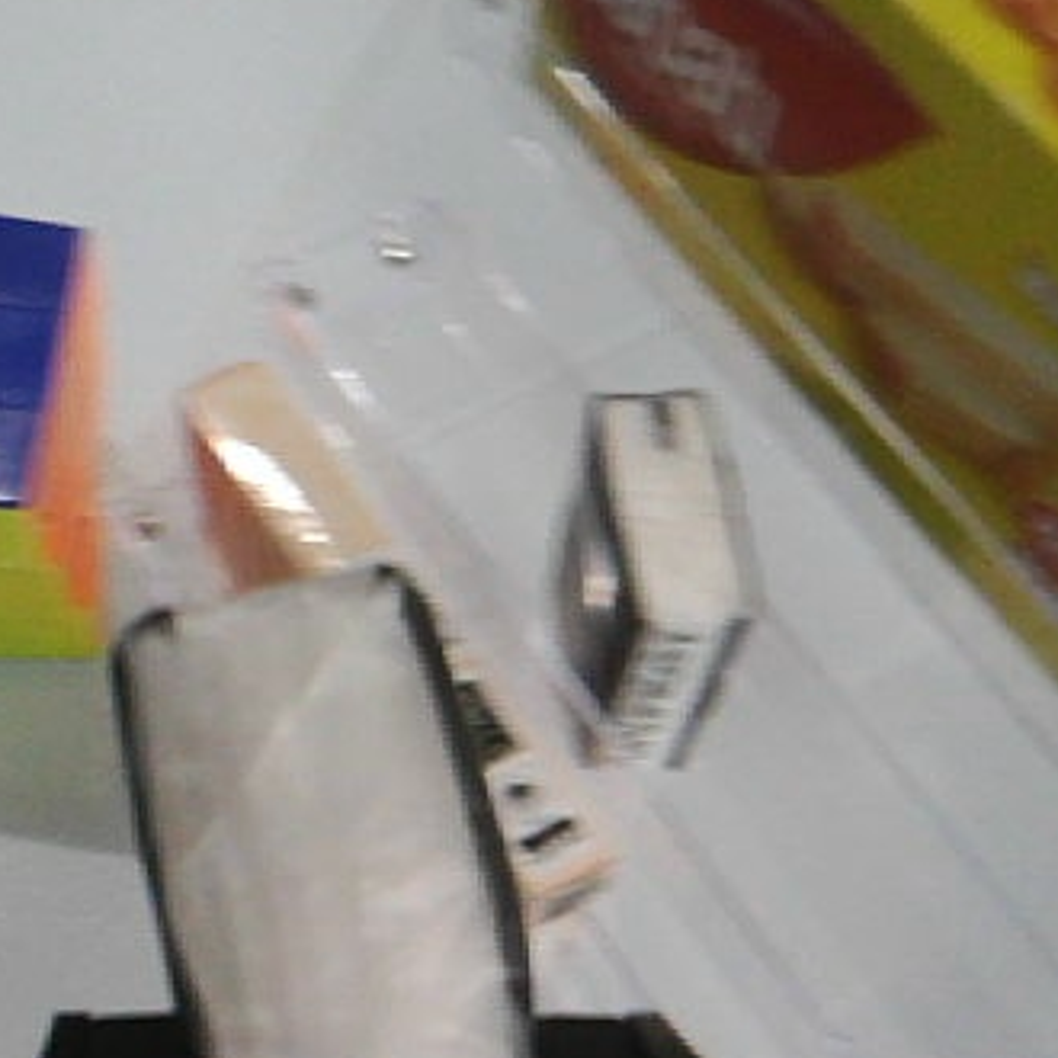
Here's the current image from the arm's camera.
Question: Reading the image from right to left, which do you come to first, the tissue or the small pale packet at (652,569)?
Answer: The small pale packet.

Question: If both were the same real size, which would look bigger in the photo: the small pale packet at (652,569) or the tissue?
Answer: The tissue.

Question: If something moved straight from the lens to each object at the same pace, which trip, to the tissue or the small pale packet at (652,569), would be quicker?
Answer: The tissue.

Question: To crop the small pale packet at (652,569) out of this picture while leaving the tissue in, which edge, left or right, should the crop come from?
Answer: Right.

